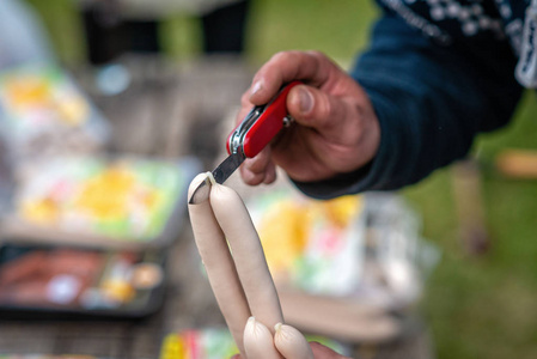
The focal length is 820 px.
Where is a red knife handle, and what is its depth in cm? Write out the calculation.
Position in the image: (266, 123)
Edges: (244, 154), (297, 81)
Apparent size = sqrt((297 - 244)**2 + (154 - 81)**2) = 90 px
Physical size ~ 8.4 cm
Distance = focal length * physical size / apparent size = 820 * 8.4 / 90 = 76.5 cm
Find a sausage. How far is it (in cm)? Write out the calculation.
Position in the image: (246, 255)
Edges: (220, 184), (273, 334)
Apparent size = sqrt((273 - 220)**2 + (334 - 184)**2) = 159 px
Physical size ~ 13.4 cm
Distance = focal length * physical size / apparent size = 820 * 13.4 / 159 = 69.1 cm
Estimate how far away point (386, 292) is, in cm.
113.3
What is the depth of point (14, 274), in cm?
112.2
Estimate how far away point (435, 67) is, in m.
0.938
